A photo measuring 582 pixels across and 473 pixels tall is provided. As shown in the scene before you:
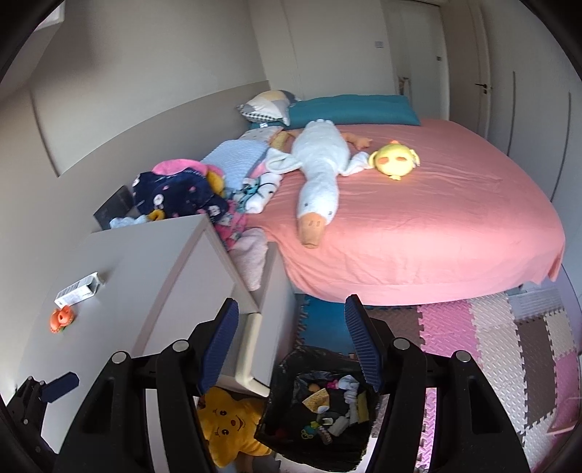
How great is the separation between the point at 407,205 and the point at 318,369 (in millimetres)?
678

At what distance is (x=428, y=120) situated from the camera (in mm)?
1507

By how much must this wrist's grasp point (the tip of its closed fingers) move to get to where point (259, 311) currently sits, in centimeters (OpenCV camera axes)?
(-8.8, 14.3, 45.7)

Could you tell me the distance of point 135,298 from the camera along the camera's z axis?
25.1 cm

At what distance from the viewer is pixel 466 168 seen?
828mm

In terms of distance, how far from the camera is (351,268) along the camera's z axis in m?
0.773

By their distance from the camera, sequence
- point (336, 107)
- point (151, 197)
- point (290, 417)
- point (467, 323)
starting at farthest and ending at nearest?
point (336, 107) → point (467, 323) → point (290, 417) → point (151, 197)

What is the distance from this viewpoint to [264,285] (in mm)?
646

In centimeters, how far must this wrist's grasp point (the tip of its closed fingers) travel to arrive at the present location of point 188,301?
24.7

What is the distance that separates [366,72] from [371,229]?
2497 mm

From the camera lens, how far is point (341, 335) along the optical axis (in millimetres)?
894

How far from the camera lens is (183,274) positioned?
11.85 inches

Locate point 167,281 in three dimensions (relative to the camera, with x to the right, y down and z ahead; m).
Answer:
(-0.169, 0.049, 0.269)

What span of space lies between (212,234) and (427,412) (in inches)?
36.54

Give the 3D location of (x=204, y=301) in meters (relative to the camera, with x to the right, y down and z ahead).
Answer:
(-0.149, 0.095, 0.352)

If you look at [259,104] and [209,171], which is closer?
[209,171]

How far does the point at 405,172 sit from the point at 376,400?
0.873 m

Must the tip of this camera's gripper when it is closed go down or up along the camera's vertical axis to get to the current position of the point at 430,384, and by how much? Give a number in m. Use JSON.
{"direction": "down", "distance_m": 0.017}

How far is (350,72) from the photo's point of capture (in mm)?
2022

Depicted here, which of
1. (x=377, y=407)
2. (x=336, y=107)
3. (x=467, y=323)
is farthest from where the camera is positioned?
(x=336, y=107)

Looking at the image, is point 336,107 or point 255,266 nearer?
point 255,266

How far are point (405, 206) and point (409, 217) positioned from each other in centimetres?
6.0

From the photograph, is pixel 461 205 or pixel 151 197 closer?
pixel 151 197

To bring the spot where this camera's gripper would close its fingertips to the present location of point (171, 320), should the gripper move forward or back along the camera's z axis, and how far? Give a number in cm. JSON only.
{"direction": "forward", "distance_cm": 13.7}

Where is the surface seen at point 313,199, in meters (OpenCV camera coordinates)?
(0.069, -0.144, 0.690)

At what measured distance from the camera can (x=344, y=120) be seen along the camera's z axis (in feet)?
4.945

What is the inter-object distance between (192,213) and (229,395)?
699mm
